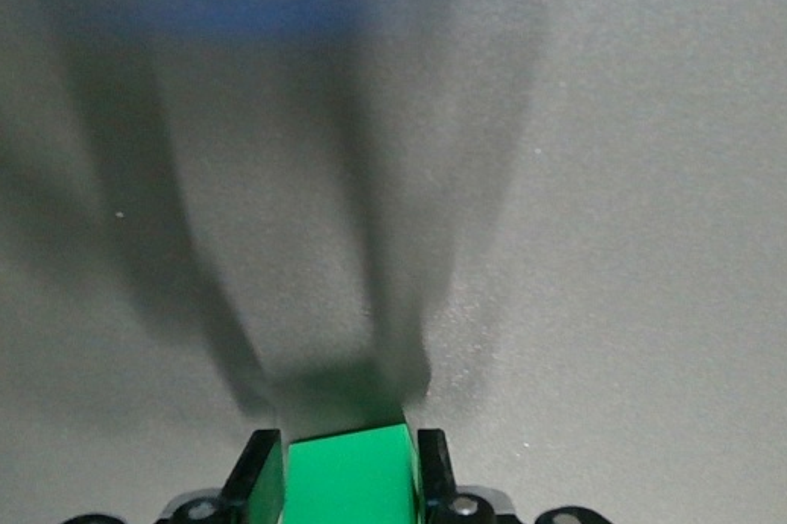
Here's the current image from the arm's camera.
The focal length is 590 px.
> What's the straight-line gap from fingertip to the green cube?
1.0 inches
